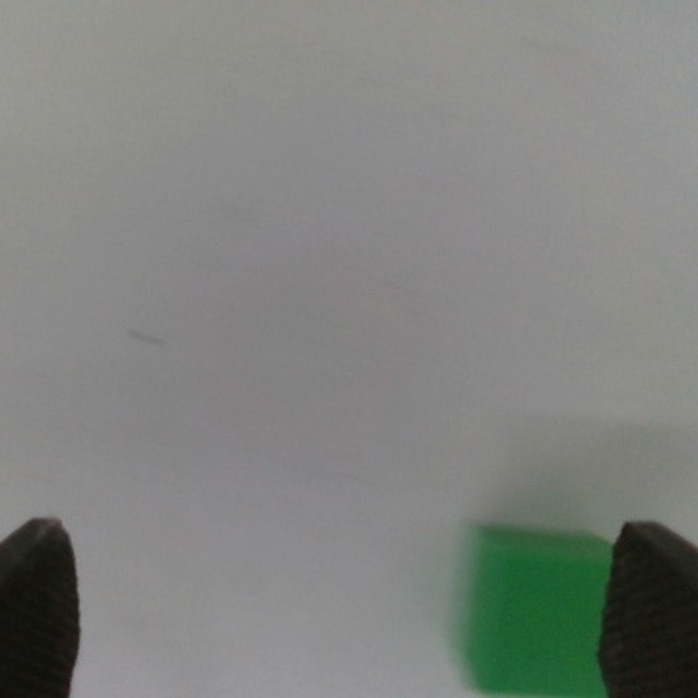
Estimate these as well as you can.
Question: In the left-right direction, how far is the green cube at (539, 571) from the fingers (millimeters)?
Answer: right: 74mm

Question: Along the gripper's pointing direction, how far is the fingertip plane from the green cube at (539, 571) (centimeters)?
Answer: approximately 14.7cm

